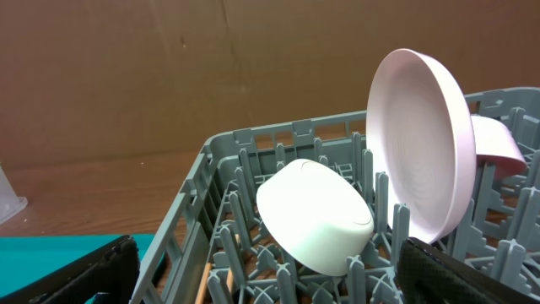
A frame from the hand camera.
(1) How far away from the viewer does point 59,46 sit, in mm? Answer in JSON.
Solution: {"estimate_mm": 596}
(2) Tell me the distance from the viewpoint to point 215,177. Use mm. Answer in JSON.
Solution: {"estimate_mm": 418}
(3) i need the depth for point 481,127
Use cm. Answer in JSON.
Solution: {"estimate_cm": 26.5}
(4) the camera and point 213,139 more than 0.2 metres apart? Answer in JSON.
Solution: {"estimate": true}
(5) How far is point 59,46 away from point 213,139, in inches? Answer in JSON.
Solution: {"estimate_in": 18.1}
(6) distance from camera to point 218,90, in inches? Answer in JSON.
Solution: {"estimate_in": 23.6}
